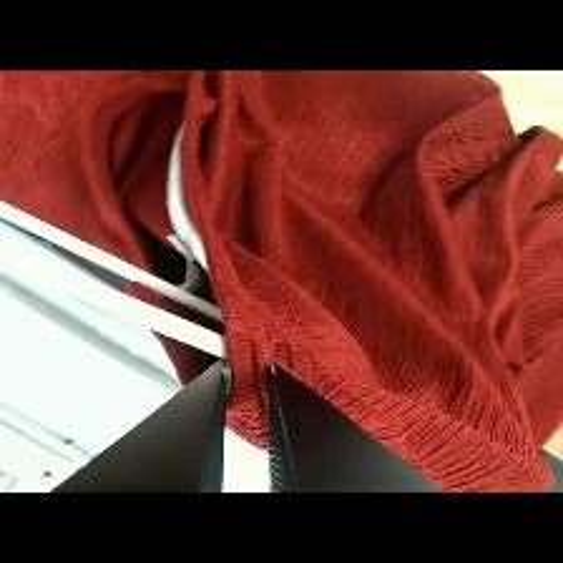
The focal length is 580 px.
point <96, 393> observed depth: 0.445 m
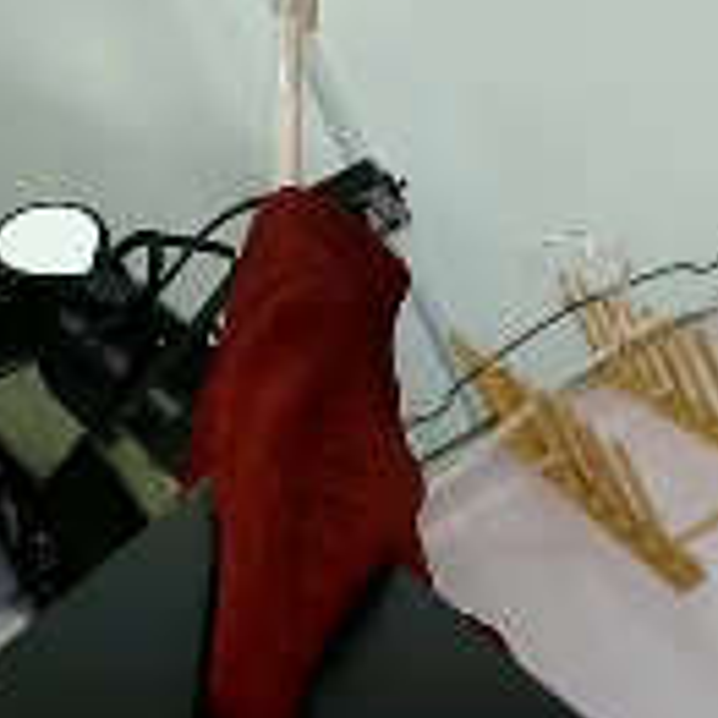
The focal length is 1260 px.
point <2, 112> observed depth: 1.210 m
